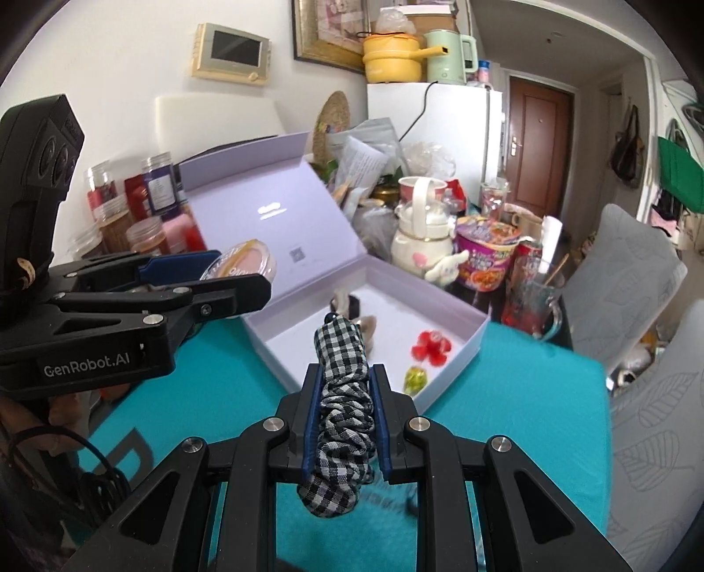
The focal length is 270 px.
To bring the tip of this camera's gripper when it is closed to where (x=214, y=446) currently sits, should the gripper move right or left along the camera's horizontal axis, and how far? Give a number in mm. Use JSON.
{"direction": "left", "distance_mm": 41}

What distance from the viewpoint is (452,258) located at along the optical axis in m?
0.373

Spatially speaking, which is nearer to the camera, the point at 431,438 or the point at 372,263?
the point at 431,438

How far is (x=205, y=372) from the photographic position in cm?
32.6

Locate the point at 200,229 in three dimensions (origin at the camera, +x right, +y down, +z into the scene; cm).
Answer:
(-20.4, -9.9, 33.3)

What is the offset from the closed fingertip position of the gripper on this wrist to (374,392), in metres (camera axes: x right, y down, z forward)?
(0.009, -0.003, -0.034)

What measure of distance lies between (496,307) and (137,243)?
570 mm

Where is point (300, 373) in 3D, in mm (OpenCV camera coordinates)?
(-57, 90, 323)

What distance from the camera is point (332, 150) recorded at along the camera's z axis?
24.21 inches

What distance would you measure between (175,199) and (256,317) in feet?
0.837

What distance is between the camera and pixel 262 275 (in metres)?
0.135

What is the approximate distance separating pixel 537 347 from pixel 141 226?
1.890 ft

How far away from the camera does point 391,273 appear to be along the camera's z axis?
0.404 meters

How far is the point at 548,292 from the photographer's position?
0.943ft

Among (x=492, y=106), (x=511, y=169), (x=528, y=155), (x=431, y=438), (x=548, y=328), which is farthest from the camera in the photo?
(x=511, y=169)

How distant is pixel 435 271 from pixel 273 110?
1.982 ft

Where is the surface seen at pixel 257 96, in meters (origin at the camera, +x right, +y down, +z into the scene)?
(-0.229, -0.525, 0.525)

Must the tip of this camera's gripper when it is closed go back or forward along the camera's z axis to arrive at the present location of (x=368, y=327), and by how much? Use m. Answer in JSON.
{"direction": "forward", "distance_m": 0.189}

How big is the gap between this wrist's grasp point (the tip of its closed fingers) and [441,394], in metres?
0.199

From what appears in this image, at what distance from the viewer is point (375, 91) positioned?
31.22 inches

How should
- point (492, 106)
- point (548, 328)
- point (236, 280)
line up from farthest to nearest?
point (492, 106) > point (548, 328) > point (236, 280)

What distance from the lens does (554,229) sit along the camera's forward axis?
0.442 meters

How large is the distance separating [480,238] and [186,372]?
0.501 metres

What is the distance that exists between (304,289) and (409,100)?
0.845 m

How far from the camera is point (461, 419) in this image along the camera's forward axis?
25.9 cm

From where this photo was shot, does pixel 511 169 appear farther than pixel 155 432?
Yes
